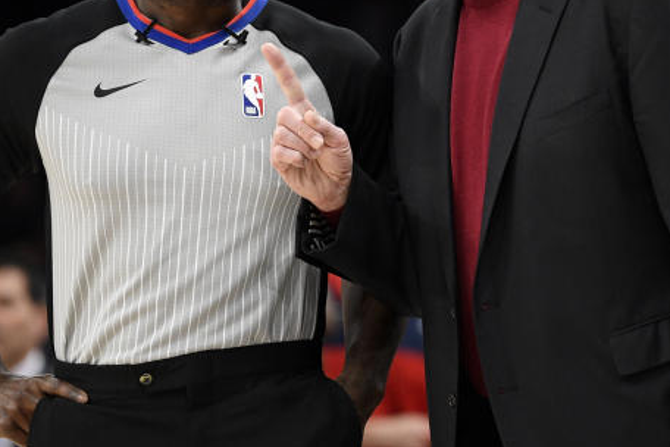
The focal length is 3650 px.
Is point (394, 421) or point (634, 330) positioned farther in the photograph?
point (394, 421)

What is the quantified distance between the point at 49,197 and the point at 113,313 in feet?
1.03

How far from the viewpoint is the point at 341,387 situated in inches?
236

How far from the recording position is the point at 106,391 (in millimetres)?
5793

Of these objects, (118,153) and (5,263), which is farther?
(5,263)

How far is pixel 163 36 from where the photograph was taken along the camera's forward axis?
19.4 ft

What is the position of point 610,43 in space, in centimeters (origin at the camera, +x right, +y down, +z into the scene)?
(41, -27, 543)

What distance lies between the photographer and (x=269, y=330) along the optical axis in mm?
5803

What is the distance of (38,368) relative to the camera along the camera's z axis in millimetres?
11236

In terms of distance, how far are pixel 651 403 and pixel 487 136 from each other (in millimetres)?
552

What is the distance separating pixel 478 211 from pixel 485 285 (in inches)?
5.9

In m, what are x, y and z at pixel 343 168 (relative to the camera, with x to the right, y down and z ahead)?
(0.01, -0.08, 5.52)

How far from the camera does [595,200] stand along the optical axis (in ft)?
17.6

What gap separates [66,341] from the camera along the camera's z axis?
233 inches

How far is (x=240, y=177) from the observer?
5773 mm

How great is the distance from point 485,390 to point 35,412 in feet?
2.52

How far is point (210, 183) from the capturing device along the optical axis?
226 inches

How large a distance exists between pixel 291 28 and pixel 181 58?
0.27 meters

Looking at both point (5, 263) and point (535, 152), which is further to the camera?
point (5, 263)

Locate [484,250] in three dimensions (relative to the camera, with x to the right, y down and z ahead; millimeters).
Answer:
(225, 41, 5506)

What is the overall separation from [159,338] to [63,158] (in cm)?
34
